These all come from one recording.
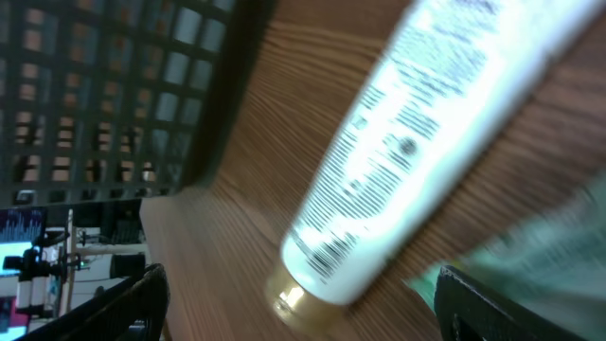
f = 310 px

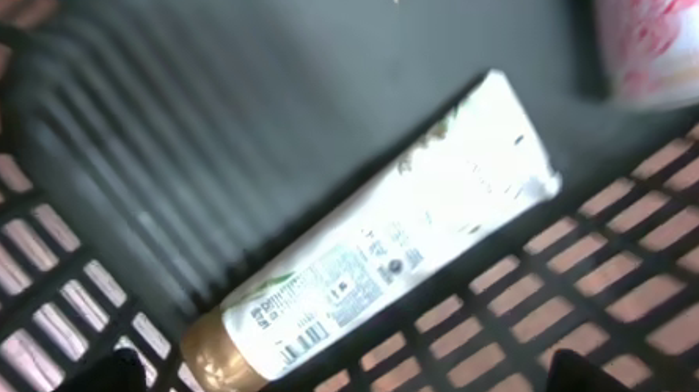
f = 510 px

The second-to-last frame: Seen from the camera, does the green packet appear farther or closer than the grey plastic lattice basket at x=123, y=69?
closer
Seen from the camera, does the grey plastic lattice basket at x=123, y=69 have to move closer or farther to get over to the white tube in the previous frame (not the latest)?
closer
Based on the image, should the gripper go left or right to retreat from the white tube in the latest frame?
left
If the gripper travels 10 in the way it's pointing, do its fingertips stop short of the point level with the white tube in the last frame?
no
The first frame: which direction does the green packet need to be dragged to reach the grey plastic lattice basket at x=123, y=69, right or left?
left
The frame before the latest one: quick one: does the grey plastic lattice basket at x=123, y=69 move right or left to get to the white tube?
right
